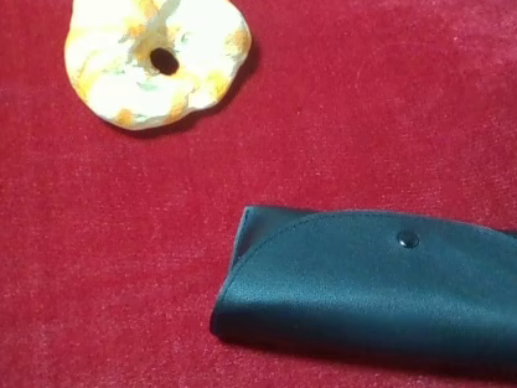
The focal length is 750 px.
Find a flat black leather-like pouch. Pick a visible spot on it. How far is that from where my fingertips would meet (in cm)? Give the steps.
Where the fingertips would meet: at (255, 343), depth ≈ 12.4 cm
Flat black leather-like pouch: at (396, 285), depth ≈ 33.4 cm
Ahead = object depth − fingertip depth = 33.4 − 12.4 = 21.0 cm
Right of the fingertips ≈ 6.8 cm
Down from the fingertips ≈ 2.6 cm
Total distance = √(ahead² + right² + down²) = √(21.0² + 6.8² + 2.6²) = 22.2 cm
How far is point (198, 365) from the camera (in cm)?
35.3
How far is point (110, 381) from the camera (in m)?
0.35
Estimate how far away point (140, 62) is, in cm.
41.7
